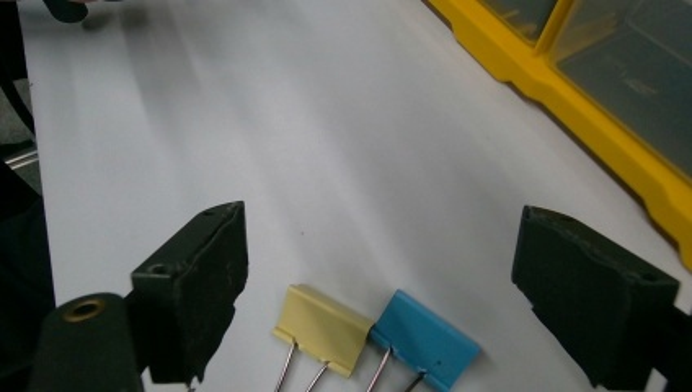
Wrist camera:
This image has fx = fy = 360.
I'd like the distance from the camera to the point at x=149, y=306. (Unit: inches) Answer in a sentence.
From where the picture was taken, the point at x=149, y=306 is about 2.5 inches away.
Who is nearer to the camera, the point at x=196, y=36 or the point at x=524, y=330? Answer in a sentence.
In the comparison between the point at x=196, y=36 and the point at x=524, y=330, the closer to the camera is the point at x=524, y=330.
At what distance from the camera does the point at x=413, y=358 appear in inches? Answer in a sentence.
The estimated depth of the point at x=413, y=358 from the camera is 6.3 inches.
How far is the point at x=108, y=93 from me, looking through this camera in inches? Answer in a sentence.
Seen from the camera, the point at x=108, y=93 lies at a depth of 10.5 inches.
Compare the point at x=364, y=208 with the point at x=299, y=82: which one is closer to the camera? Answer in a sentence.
The point at x=364, y=208 and the point at x=299, y=82 differ in depth, and the closer of them is the point at x=364, y=208.
